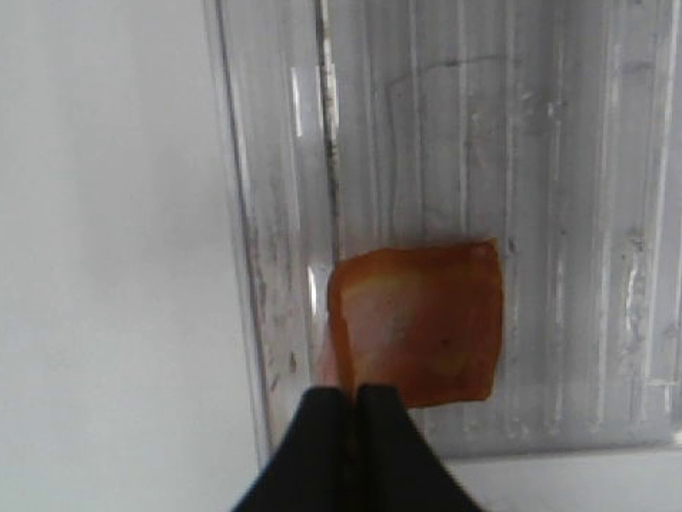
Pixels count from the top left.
Please tell me the depth of point (376,190) as seen from the camera. (in cm) approx. 17.2 centimeters
Find the distance between point (276,146) and the camera. (in cm) approx. 16.9 centimeters
Checking: how far is point (413,272) from my camera right now (cm)? approx. 17.5 centimeters
How far is point (376,190) from point (137,189) (cm)? approx. 5.8 centimeters
What distance separates point (230,219) from point (413,272) (cm)? approx. 4.7 centimeters
Measure the straight-line distance from point (242,406) to point (276,146). (in cm) approx. 7.1 centimeters
depth of point (137,189)
(in cm) approx. 17.2 centimeters
Depth reading at point (272,262) (cm)? approx. 17.8 centimeters
